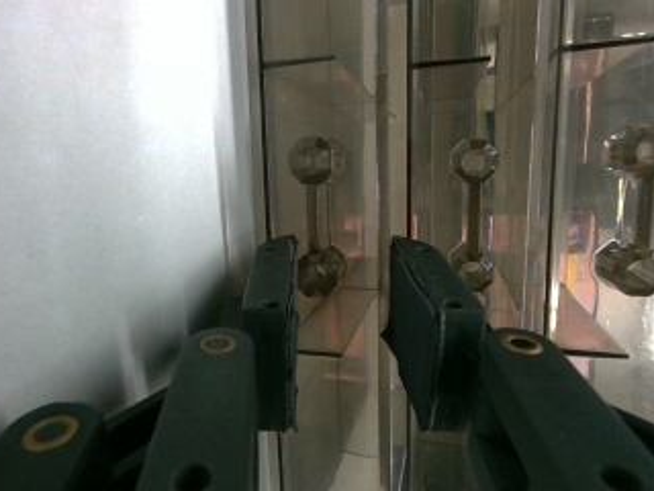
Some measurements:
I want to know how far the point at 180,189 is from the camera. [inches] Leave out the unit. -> 3.3
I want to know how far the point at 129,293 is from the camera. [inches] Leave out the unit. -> 2.7
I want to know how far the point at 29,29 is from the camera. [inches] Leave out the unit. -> 2.0
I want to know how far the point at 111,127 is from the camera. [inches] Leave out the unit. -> 2.6
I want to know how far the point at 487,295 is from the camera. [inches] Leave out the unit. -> 4.5
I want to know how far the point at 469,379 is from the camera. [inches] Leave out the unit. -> 2.8
